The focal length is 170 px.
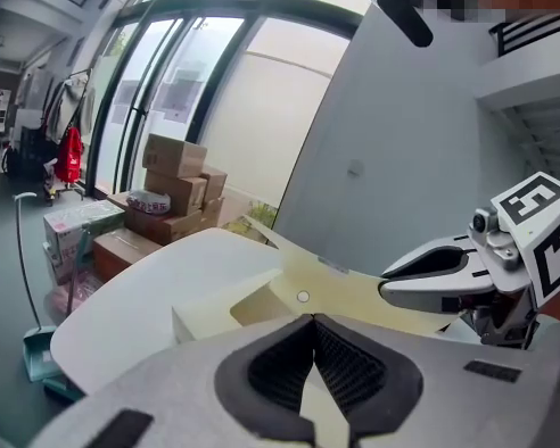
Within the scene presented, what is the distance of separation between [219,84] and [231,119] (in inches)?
13.52

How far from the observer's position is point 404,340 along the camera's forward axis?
51 mm

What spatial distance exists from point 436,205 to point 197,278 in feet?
4.988

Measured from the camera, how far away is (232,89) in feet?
4.269

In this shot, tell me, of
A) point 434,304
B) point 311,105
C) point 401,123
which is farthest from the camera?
point 311,105

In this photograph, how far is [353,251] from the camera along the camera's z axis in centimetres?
114.6

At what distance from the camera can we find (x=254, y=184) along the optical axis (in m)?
1.472

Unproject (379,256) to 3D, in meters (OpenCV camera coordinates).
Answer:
(0.738, 0.244, 1.129)

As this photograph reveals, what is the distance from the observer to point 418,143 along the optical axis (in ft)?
2.972

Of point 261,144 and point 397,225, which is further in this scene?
point 261,144

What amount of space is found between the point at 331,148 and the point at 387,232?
0.713m

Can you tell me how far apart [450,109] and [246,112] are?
166.2cm

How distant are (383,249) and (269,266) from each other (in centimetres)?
98.8

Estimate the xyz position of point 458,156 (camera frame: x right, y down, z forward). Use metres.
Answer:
(1.356, -0.560, 0.858)

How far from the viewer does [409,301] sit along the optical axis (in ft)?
0.387

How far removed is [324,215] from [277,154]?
66.9cm

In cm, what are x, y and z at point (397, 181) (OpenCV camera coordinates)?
(79.8, -30.5, 99.1)

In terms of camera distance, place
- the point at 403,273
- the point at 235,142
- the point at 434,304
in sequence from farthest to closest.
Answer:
the point at 235,142
the point at 403,273
the point at 434,304

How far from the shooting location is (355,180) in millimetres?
1035

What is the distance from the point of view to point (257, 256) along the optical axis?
22.21 inches

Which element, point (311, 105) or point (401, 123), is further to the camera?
point (311, 105)

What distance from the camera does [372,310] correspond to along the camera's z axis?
151 millimetres

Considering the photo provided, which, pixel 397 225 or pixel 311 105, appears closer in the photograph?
pixel 397 225
